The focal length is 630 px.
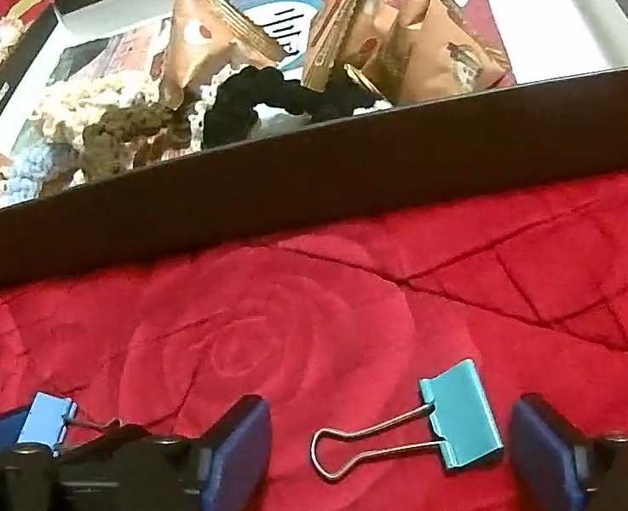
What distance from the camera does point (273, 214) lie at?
0.717ft

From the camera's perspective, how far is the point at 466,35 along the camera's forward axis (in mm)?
206

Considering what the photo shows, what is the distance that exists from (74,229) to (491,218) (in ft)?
0.495

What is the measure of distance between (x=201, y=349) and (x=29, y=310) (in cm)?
9.4

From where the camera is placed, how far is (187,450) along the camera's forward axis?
0.334 feet

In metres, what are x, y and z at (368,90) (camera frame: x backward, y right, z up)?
(-0.229, 0.019, 0.061)

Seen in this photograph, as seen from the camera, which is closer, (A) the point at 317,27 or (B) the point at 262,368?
(B) the point at 262,368

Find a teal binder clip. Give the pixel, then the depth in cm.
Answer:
(462, 427), 15.4 cm

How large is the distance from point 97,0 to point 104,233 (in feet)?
0.743

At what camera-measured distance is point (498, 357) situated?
0.170 metres

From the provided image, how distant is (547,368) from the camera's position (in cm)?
16.3

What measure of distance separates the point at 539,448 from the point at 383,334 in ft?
0.270

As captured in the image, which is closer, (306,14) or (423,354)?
(423,354)

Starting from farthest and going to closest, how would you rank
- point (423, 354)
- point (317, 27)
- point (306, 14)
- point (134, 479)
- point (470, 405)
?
1. point (306, 14)
2. point (317, 27)
3. point (423, 354)
4. point (470, 405)
5. point (134, 479)

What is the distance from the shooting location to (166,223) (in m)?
0.224

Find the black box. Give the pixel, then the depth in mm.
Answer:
[311, 182], 208 mm

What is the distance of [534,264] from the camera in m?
0.185

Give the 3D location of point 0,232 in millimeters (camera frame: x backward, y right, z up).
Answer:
(-233, -126, 9)

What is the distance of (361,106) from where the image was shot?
0.226 m
